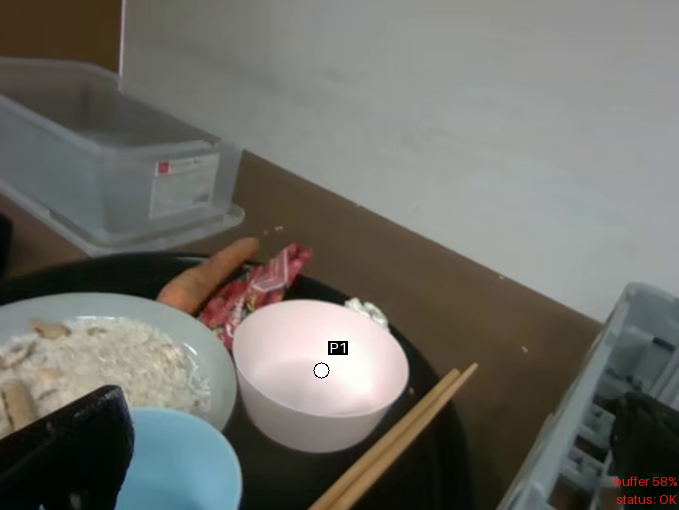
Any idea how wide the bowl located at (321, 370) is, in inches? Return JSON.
{"estimate_in": 4.6}

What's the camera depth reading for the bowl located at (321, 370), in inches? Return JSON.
{"estimate_in": 15.3}

